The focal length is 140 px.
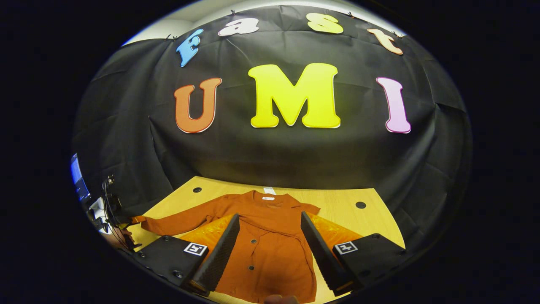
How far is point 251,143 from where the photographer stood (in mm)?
574

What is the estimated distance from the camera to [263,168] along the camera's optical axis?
63.1cm

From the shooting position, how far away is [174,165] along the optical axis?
0.73 meters

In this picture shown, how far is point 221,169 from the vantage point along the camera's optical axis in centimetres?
69.3

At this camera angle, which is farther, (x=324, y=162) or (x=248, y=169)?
(x=248, y=169)

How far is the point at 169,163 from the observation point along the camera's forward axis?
0.72m

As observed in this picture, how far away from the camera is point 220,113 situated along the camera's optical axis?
0.55m

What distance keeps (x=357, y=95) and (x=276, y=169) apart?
0.53m

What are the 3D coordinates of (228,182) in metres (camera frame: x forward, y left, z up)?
(0.757, 0.254, -0.178)

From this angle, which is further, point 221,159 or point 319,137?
point 221,159

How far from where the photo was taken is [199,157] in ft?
2.18

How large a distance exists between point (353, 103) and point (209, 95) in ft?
2.08

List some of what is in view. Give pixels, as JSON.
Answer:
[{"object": "blue-lit screen", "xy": [76, 175]}, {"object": "stand", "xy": [107, 202]}]

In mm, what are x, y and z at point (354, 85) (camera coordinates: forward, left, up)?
(407, -346, 333)

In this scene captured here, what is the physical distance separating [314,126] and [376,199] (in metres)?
0.54

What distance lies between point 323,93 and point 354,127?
19.7cm

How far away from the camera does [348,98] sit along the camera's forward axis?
0.43 meters
